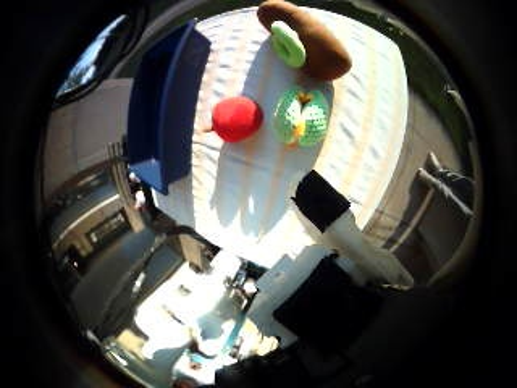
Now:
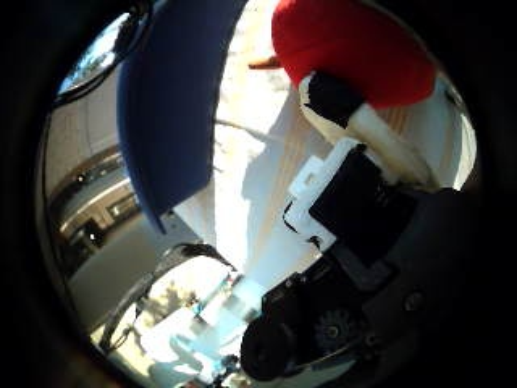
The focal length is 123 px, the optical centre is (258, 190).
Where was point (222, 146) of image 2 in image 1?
[195, 154]
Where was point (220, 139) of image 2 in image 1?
[194, 151]
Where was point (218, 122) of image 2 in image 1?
[193, 141]
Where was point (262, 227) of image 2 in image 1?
[217, 192]
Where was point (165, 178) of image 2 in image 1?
[171, 167]
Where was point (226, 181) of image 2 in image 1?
[198, 171]
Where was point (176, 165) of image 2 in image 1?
[176, 162]
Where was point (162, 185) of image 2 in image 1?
[169, 170]
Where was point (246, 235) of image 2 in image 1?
[211, 203]
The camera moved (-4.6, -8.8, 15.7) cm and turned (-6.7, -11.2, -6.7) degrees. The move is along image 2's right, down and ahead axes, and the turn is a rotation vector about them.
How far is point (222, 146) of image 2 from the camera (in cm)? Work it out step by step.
Same point in image 1: (195, 154)
Lens distortion: too large to triangulate
Estimated depth ≈ 13.7 cm
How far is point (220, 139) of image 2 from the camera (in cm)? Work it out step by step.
Same point in image 1: (194, 151)
Lens distortion: too large to triangulate
Estimated depth ≈ 13.4 cm
